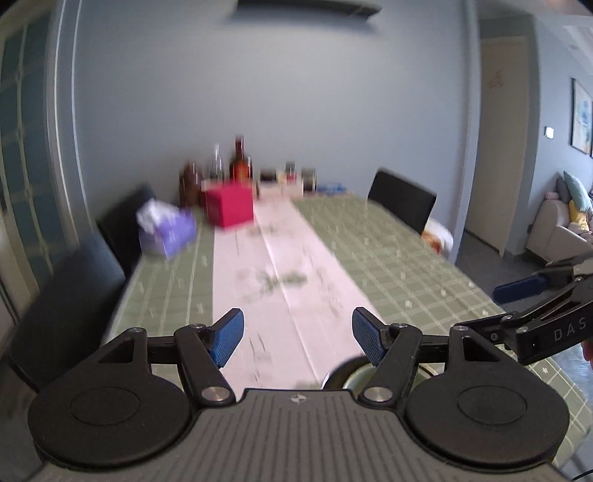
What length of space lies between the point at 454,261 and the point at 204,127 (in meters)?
1.75

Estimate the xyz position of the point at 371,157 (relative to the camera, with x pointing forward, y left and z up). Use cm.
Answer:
(126.8, -35.8, 43.7)

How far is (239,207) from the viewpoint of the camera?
0.84 meters

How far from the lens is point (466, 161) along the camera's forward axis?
1385mm

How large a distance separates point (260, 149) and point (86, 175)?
32.81 inches

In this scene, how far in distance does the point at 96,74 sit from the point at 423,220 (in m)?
1.45

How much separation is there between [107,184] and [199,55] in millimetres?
696

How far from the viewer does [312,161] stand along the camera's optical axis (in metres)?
1.21

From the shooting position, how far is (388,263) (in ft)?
2.18

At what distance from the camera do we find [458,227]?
1.58 m

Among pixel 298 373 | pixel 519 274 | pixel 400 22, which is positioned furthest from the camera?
pixel 519 274

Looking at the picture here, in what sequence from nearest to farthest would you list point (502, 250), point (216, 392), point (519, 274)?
1. point (216, 392)
2. point (519, 274)
3. point (502, 250)

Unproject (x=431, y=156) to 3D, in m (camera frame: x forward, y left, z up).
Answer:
(1.338, -0.735, 0.502)

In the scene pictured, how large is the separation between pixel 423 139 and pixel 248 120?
2.977 ft

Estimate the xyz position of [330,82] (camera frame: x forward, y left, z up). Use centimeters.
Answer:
(107.1, -14.4, 73.7)

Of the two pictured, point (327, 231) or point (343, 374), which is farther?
point (327, 231)

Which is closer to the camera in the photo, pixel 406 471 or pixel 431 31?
pixel 406 471

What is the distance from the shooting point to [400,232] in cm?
82.6

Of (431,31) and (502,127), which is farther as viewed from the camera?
(502,127)

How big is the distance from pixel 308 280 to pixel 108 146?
3.490 feet

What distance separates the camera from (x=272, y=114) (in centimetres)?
107.9

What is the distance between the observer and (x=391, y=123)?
3.991 ft

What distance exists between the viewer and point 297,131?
3.724 feet
